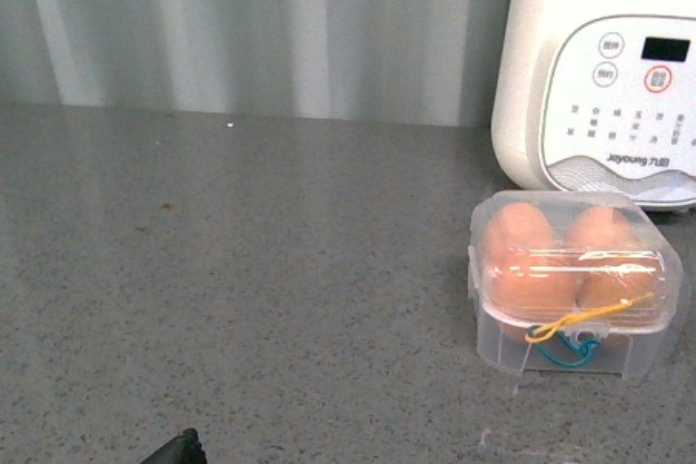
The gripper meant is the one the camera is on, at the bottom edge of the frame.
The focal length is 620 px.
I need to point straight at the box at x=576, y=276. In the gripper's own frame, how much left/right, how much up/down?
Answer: Right 3.0 inches, down 2.3 inches
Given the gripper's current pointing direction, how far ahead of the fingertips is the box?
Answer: Around 7.5 inches
